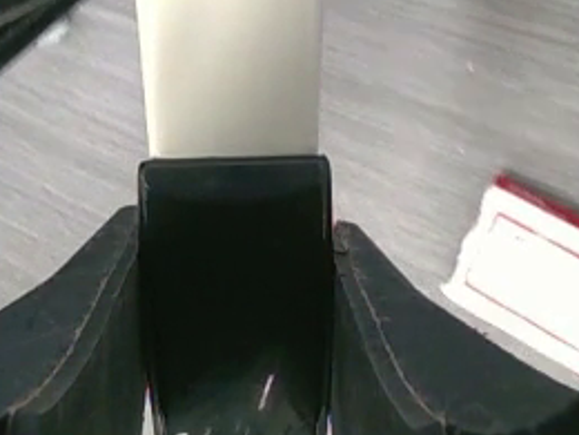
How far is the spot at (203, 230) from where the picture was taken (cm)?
12.5 cm
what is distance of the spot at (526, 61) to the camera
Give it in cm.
25.8 cm
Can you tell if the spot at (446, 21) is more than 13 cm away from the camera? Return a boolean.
true
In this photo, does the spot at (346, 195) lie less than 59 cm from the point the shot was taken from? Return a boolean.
true
